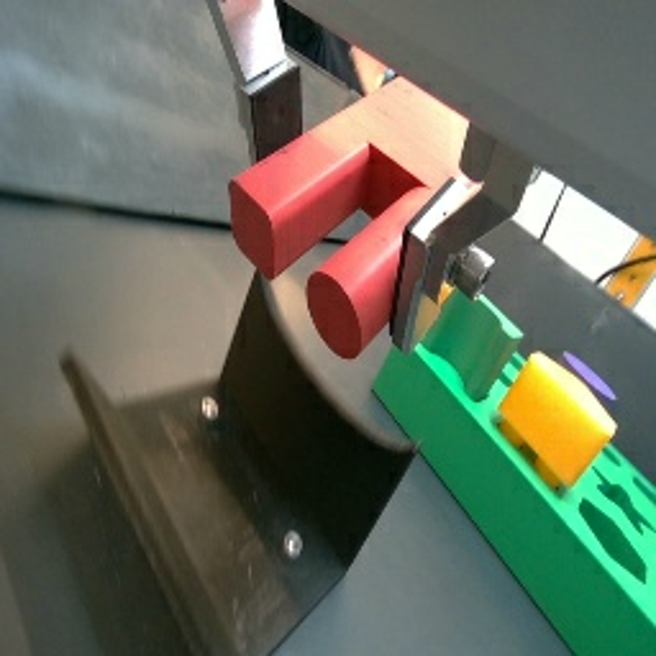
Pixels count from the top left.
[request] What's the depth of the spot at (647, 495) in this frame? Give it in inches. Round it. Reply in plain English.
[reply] The spot at (647, 495) is at a depth of 16 in.
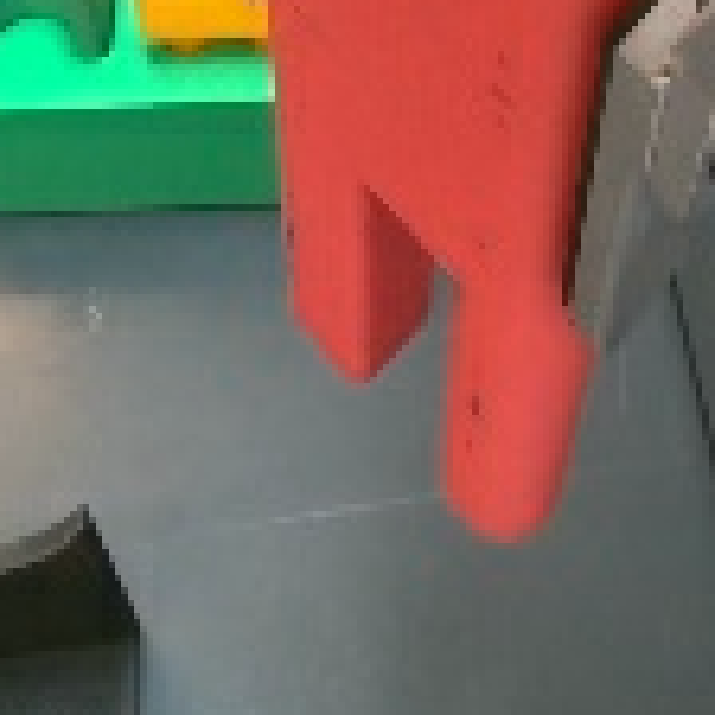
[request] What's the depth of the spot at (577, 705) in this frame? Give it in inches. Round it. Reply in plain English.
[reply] The spot at (577, 705) is at a depth of 13 in.
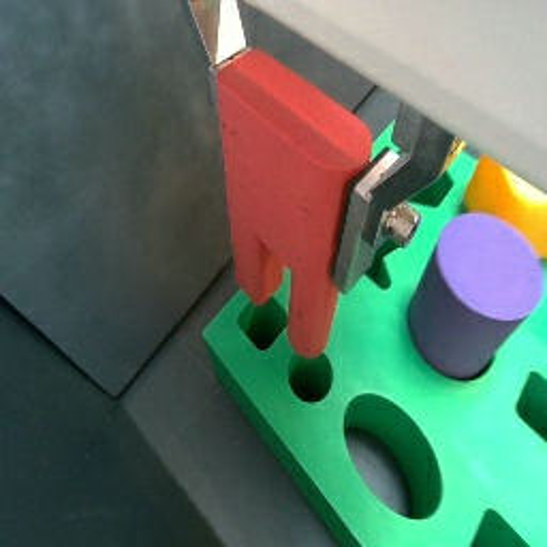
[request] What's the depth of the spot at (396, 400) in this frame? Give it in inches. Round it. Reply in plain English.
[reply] The spot at (396, 400) is at a depth of 7 in.
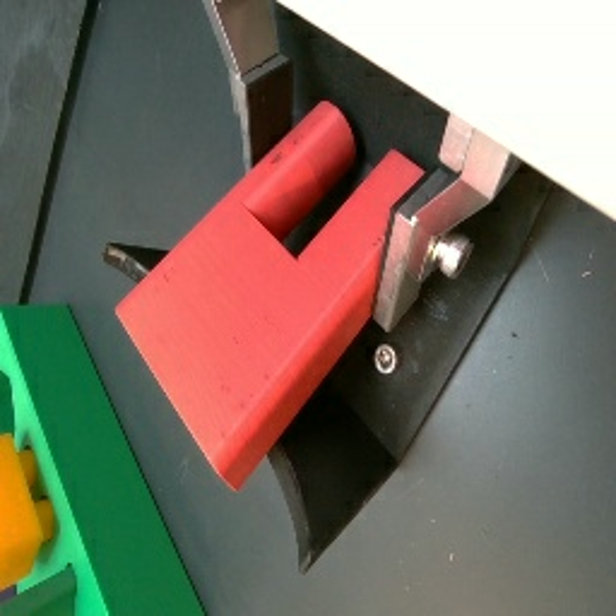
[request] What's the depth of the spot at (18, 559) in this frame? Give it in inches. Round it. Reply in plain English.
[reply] The spot at (18, 559) is at a depth of 8 in.
